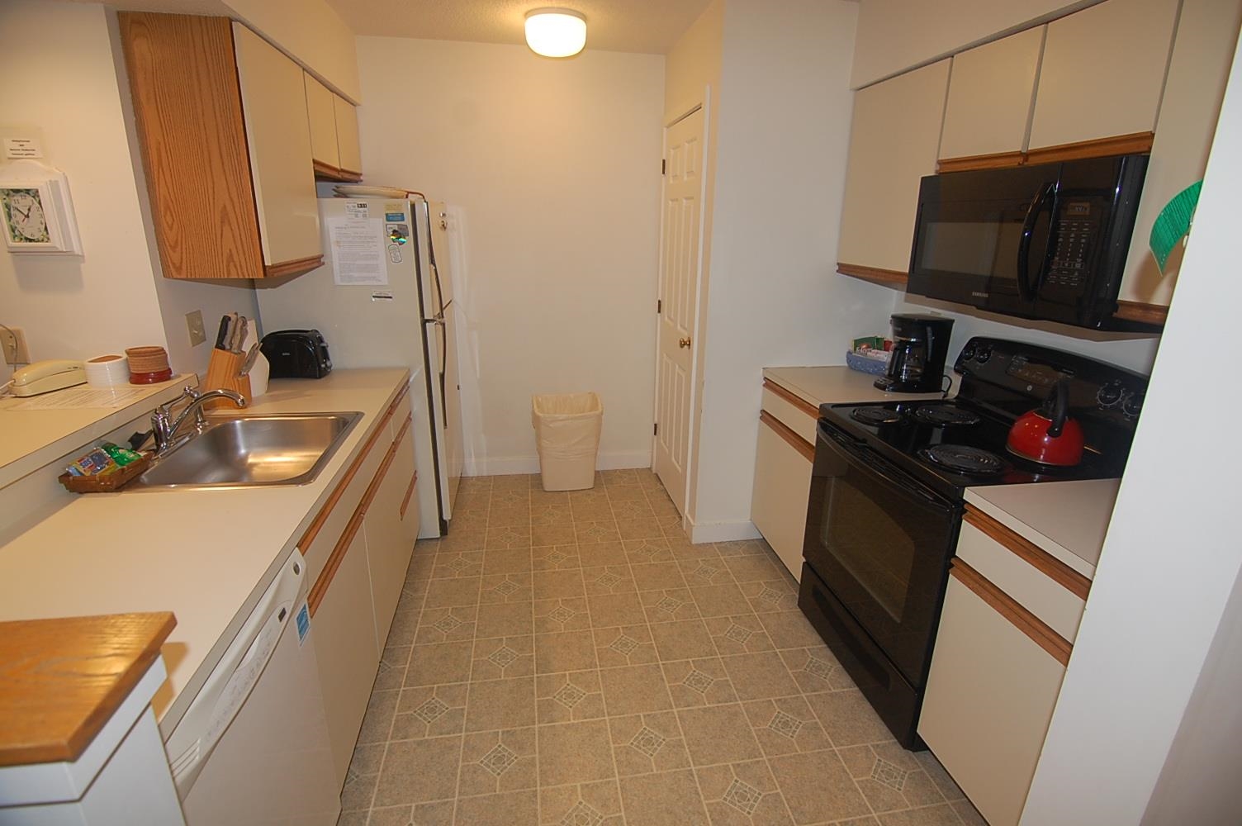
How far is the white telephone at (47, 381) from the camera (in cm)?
165.7
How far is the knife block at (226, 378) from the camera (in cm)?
199.5
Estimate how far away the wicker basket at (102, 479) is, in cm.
139.6
